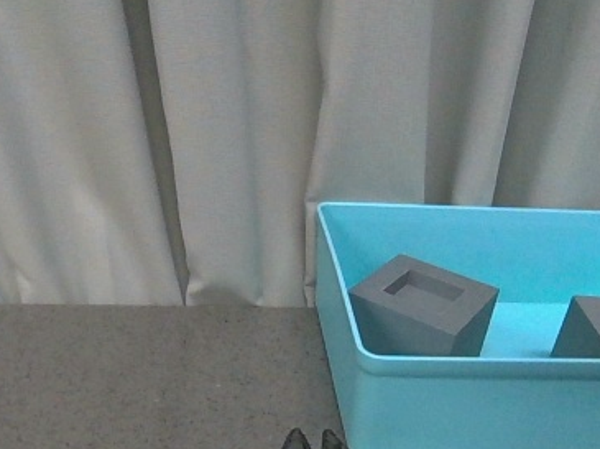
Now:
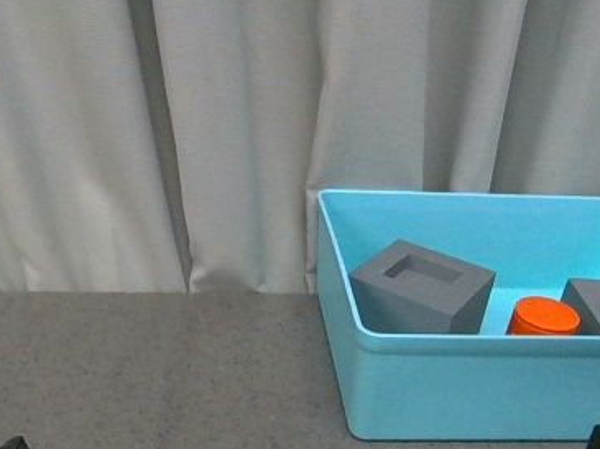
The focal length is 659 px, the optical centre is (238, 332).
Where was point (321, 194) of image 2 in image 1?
[321, 207]
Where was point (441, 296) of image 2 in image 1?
[443, 315]
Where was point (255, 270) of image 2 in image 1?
[253, 283]
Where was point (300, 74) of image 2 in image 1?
[299, 85]
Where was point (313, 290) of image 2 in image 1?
[311, 303]
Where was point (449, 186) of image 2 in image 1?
[451, 199]
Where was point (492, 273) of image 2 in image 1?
[495, 290]
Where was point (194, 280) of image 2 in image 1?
[191, 293]
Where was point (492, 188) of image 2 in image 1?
[495, 201]
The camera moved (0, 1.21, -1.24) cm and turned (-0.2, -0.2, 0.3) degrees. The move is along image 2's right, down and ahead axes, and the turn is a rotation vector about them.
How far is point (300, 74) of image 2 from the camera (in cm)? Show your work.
In image 1: (299, 85)
Lens distortion: small
Without the rotation = (299, 85) rotated by (0.2, 0.2, -0.3) degrees = (300, 82)
Parallax in y = 82 − 74 = 8 px, too small to triangulate
Depth by eye ≈ 56.5 cm
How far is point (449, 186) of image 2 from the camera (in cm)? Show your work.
In image 1: (451, 199)
Lens distortion: small
Without the rotation = (451, 199) rotated by (0.2, 0.2, -0.3) degrees = (453, 195)
Parallax in y = 195 − 186 = 9 px, too small to triangulate
Depth by eye ≈ 63.1 cm
